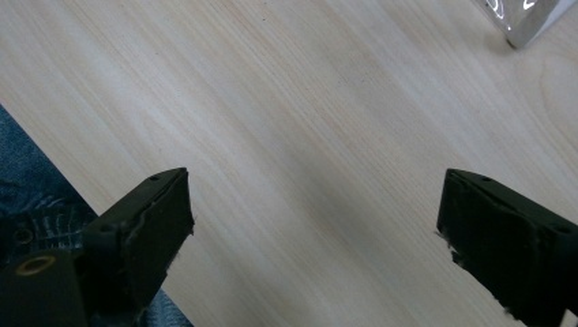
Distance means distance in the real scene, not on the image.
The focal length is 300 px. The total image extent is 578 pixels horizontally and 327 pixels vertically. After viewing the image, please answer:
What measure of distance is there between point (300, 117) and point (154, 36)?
0.099 metres

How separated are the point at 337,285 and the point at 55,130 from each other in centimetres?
19.9

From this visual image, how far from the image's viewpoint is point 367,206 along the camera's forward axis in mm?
174

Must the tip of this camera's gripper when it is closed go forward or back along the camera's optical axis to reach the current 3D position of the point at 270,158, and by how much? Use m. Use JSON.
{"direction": "forward", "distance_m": 0.063}

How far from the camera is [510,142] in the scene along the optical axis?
166 millimetres

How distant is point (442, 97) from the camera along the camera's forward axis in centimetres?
16.7

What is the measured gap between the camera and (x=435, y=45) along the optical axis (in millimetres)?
165

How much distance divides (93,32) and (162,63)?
0.047 m

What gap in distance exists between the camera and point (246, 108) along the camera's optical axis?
0.572 ft

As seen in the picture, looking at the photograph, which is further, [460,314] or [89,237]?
[460,314]

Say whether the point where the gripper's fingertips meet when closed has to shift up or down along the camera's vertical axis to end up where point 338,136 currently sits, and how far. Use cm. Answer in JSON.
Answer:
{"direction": "up", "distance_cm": 2.2}

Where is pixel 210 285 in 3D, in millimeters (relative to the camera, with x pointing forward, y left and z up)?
(184, 48, -76)

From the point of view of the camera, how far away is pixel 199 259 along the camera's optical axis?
0.183m

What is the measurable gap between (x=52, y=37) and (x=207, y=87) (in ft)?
0.332

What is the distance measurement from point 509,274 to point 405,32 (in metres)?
0.140

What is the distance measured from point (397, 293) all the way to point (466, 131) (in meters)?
0.103

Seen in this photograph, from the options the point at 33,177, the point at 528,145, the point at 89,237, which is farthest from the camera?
the point at 33,177

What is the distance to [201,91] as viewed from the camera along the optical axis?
0.175m

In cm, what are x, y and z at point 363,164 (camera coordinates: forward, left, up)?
(17.2, -4.3, -0.1)

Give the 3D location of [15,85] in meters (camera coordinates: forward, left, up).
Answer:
(0.183, 0.169, 0.048)

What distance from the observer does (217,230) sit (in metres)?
0.181

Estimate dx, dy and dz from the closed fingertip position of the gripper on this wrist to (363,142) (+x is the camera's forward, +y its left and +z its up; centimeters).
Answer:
(5.9, -3.4, 1.9)

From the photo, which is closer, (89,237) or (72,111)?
(89,237)

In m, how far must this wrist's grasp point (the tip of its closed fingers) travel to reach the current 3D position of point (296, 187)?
0.064

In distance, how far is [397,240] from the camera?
0.174 meters

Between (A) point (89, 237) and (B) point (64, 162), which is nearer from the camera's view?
(A) point (89, 237)

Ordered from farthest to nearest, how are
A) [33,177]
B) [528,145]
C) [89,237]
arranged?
[33,177], [528,145], [89,237]
